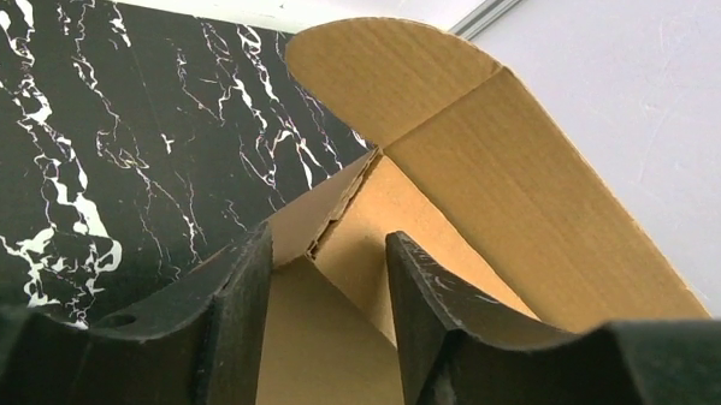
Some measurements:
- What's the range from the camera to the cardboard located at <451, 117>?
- about 15.3 cm
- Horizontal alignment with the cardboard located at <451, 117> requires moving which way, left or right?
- right
